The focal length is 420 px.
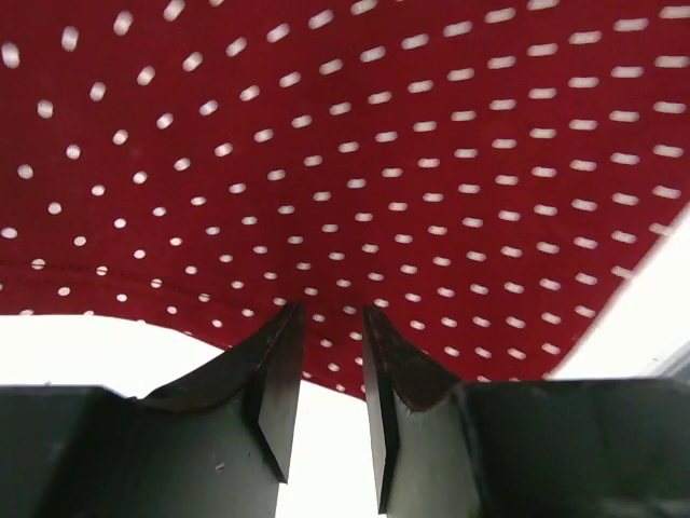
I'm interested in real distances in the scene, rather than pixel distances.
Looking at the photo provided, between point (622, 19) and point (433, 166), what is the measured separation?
0.065 meters

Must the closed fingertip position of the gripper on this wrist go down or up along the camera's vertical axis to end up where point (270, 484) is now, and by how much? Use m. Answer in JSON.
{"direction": "down", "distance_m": 0.031}

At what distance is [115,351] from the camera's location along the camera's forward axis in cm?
17.0

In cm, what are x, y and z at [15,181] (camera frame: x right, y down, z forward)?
(-10.3, -2.6, 12.9)

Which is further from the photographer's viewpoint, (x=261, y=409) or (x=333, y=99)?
(x=333, y=99)

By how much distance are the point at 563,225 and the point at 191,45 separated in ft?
0.436

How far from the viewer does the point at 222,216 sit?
0.146 meters

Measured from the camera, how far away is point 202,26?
0.370 ft

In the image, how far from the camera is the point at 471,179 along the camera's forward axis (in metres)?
0.144

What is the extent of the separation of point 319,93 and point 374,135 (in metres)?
0.022

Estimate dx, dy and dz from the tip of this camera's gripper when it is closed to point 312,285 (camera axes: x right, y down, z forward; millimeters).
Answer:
(-8, -8, 13)

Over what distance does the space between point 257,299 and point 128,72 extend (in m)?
0.086

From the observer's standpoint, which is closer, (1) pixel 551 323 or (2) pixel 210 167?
(2) pixel 210 167

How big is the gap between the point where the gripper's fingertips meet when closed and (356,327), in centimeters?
2.7

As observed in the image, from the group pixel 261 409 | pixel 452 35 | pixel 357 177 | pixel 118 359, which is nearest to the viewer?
pixel 261 409

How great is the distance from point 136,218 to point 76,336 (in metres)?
0.060

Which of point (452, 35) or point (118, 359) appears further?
point (118, 359)

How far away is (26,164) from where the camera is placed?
0.417 feet

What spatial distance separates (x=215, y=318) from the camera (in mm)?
166

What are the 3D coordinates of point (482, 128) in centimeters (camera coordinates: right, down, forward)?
(4.4, -4.4, 13.6)

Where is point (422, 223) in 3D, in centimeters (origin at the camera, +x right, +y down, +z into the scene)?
(2.7, -1.5, 15.1)

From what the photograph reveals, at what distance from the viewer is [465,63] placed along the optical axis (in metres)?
0.125

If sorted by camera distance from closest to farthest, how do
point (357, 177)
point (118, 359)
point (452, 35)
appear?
point (452, 35), point (357, 177), point (118, 359)

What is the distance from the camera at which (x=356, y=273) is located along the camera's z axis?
16.1 cm

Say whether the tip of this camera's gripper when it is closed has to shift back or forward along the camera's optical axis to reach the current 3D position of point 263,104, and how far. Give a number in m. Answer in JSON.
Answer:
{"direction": "back", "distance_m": 0.022}

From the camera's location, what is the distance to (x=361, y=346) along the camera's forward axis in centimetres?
17.9

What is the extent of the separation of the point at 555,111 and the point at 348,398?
141 millimetres
